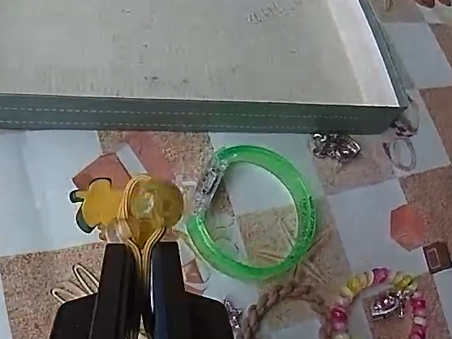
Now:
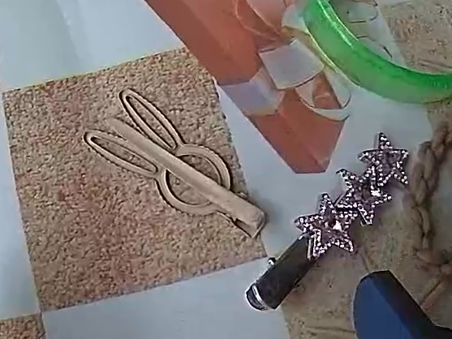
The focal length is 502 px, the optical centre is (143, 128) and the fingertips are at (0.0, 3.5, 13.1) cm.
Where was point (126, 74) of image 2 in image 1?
[75, 253]
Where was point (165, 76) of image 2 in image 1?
[99, 257]
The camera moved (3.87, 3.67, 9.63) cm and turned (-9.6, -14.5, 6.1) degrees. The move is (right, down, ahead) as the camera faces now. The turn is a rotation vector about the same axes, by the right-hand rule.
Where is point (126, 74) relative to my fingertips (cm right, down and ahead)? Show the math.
Same point in image 1: (75, 253)
Lens distortion: small
Corrected for the turn = (75, 253) rotated by (9.6, 14.5, -6.1) degrees = (212, 166)
Shift in y = 166 − 74 = 92 px
Pixels from centre = 166 − 128 = 38 px
Depth = (focal length × move down − pixels from centre × move ahead) ÷ shift = (502 × 3.67 − 38 × 9.63) ÷ 92 = (1842.34 − 365.94) ÷ 92 = 1476.4 ÷ 92 = 16.0 cm
Right of the camera = (x − centre x) × depth ÷ focal length = (126 − 143) × 16.0 ÷ 502 = -0.5 cm
Down from the camera = (y − centre y) × depth ÷ focal length = (74 − 128) × 16.0 ÷ 502 = -1.7 cm
Offset = (right, down, depth) − fingertips = (-0.5, -1.7, 16.0) − (0.0, 3.5, 13.1) = (-0.5, -5.2, 2.9) cm
Is that point where the fingertips would close? no
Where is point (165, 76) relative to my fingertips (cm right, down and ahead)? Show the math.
Same point in image 1: (99, 257)
Lens distortion: small
Corrected for the turn = (99, 257) rotated by (9.6, 14.5, -6.1) degrees = (236, 168)
Shift in y = 168 − 76 = 92 px
Pixels from centre = 168 − 128 = 40 px
Depth = (focal length × move down − pixels from centre × move ahead) ÷ shift = (502 × 3.67 − 40 × 9.63) ÷ 92 = (1842.34 − 385.2) ÷ 92 = 1457.14 ÷ 92 = 15.8 cm
Right of the camera = (x − centre x) × depth ÷ focal length = (165 − 143) × 15.8 ÷ 502 = 0.7 cm
Down from the camera = (y − centre y) × depth ÷ focal length = (76 − 128) × 15.8 ÷ 502 = -1.6 cm
Offset = (right, down, depth) − fingertips = (0.7, -1.6, 15.8) − (0.0, 3.5, 13.1) = (0.7, -5.1, 2.7) cm
Is that point where the fingertips would close? no
